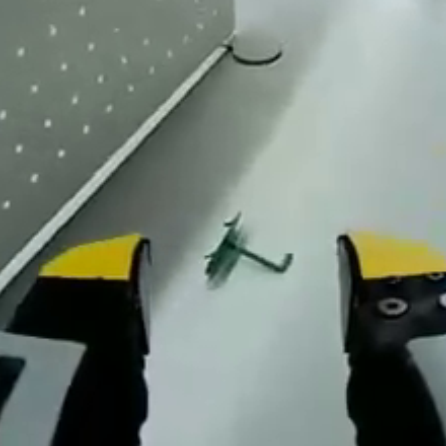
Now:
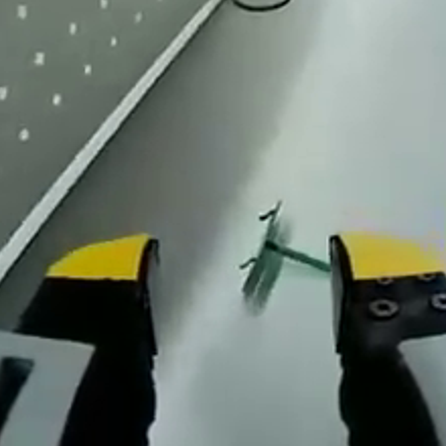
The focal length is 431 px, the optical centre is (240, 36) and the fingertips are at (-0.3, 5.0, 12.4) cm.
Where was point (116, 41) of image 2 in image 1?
[133, 88]
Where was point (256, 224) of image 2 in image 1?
[227, 243]
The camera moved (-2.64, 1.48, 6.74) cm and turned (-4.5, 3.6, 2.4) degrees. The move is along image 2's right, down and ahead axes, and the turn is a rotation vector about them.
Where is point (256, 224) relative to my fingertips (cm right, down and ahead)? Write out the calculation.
In image 1: (227, 243)
Lens distortion: noticeable, but triangulation still works here
Without the rotation = (227, 243) rotated by (4.5, -3.6, -2.4) degrees = (208, 204)
Shift in x = 208 - 256 = -48 px
Pixels from centre = 208 - 240 = -32 px
Depth = (focal length * move right - pixels from centre * move ahead) / shift = (431 * (-2.64) - (-32) * 6.74) / (-48) = (-1137.84 - (-215.68)) / (-48) = -922.16 / (-48) = 19.2 cm
Right of the camera ≈ 0.8 cm
Down from the camera ≈ 9.0 cm
From the fingertips = (right, down, depth) - fingertips = (0.8, 9.0, 19.2) - (-0.3, 5.0, 12.4) = (1.1, 4.0, 6.8) cm
Between the fingers? no
